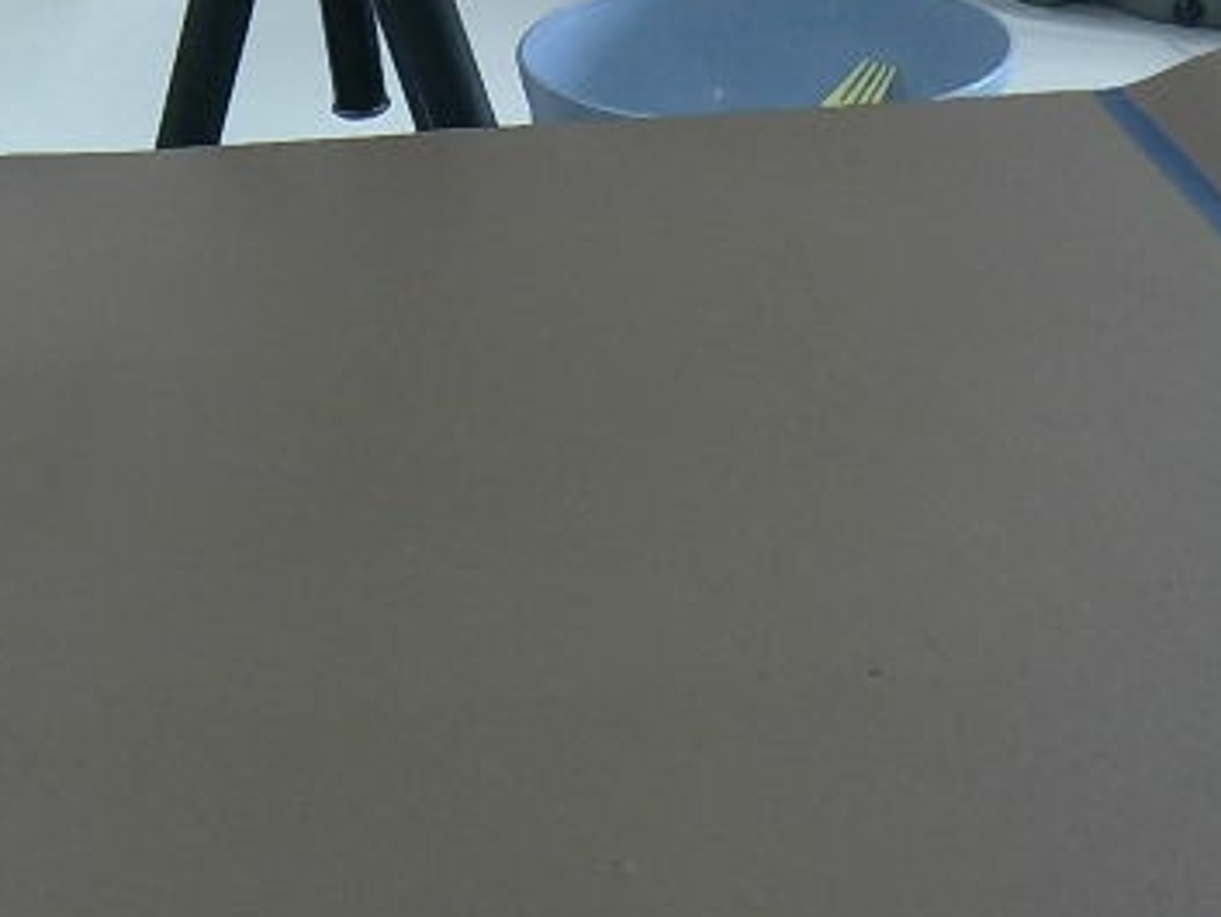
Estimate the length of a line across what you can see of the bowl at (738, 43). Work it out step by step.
True size ≈ 19.4 cm
Edge pixels: (519, 58), (1002, 24)
Size in pixels = √((1002 − 519)² + (58 − 24)²) = 484 px
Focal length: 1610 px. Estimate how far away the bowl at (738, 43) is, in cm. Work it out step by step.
Distance from the camera = focal length × true size / size in pixels = 1610 × 19.4 / 484 = 64.5 cm
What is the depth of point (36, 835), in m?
0.287
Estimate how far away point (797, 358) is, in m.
0.414
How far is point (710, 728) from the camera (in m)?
0.300
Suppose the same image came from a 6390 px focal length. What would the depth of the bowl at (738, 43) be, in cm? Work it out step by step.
Distance from the camera = focal length × true size / size in pixels = 6390 × 19.4 / 484 = 256.1 cm
